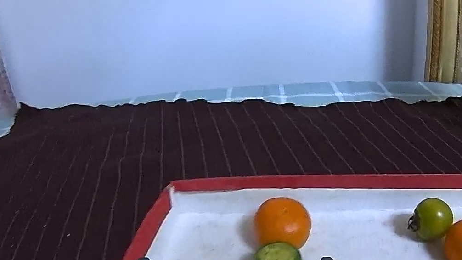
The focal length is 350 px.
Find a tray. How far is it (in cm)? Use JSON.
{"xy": [197, 237], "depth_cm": 28.1}
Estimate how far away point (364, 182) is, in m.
0.274
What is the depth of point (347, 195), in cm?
28.0
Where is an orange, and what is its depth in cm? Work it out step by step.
Location: (281, 218)
Edge pixels: (253, 220), (310, 224)
Size in the image = sqrt((310 - 253)**2 + (224 - 220)**2) = 57 px
Real size ~ 4.2 cm
Depth = focal length * real size / size in the image = 350 * 4.2 / 57 = 25.8 cm
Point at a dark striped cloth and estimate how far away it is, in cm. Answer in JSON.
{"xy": [59, 197], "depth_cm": 35.2}
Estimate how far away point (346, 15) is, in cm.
70.2
